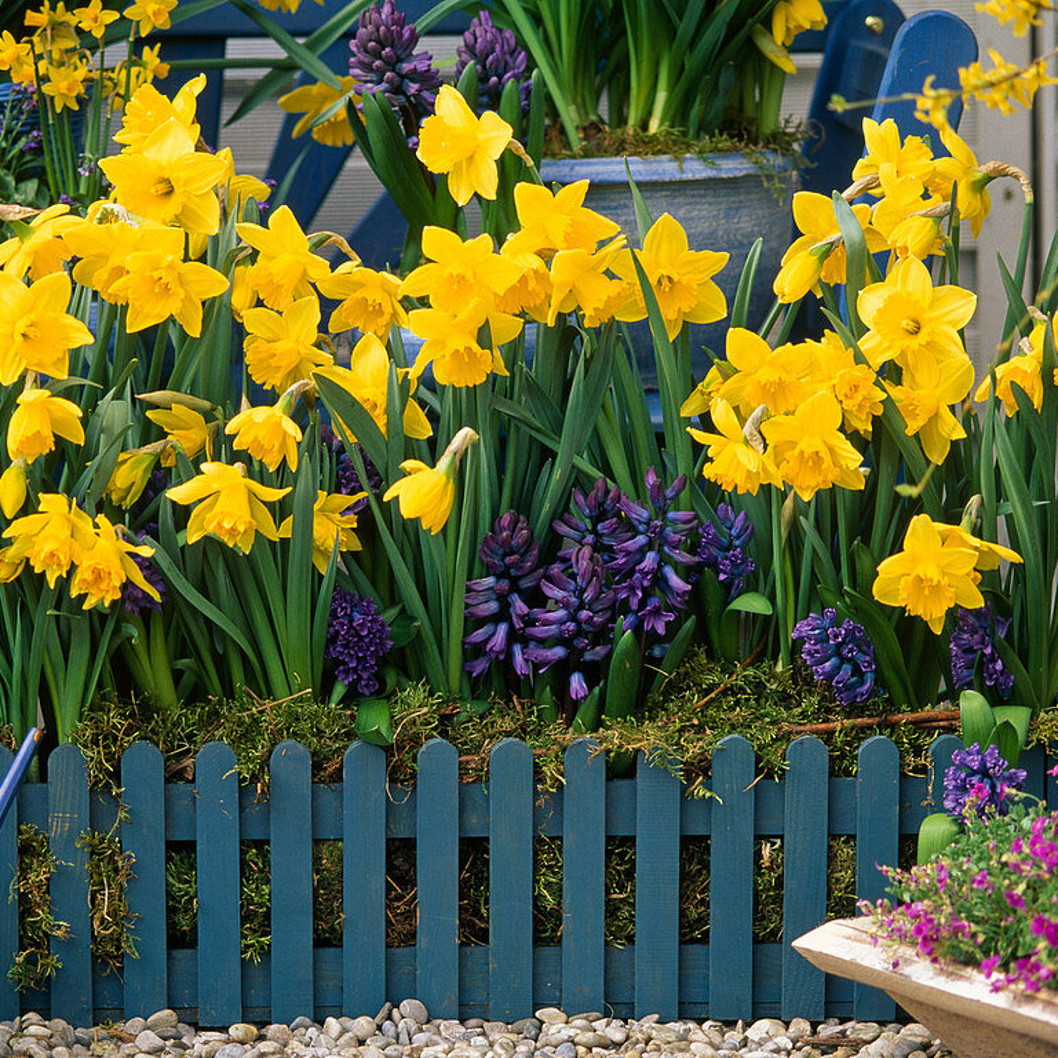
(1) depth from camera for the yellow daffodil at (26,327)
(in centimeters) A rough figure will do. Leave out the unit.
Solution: 137
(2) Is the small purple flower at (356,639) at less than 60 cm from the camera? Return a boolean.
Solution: False
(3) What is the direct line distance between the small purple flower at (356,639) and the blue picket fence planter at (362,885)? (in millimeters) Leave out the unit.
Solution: 176
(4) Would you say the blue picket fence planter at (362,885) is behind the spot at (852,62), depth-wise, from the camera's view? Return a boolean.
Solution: False
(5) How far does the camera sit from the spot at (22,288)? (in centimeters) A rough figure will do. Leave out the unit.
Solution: 138
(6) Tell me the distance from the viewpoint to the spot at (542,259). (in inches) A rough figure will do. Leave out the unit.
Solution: 56
